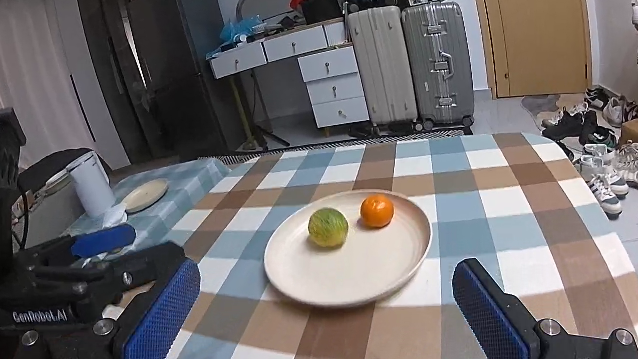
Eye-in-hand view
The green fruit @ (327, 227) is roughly 48 millimetres across.
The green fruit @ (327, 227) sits 356 millimetres from the camera.
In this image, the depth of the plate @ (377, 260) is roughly 339 millimetres.
